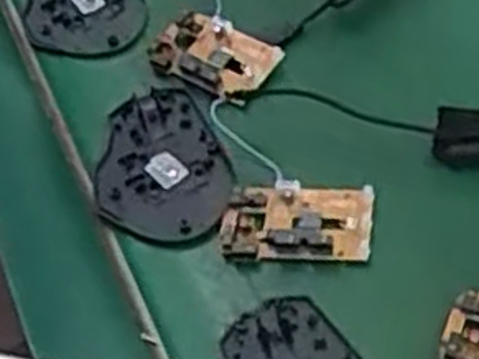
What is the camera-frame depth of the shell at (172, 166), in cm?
57.9
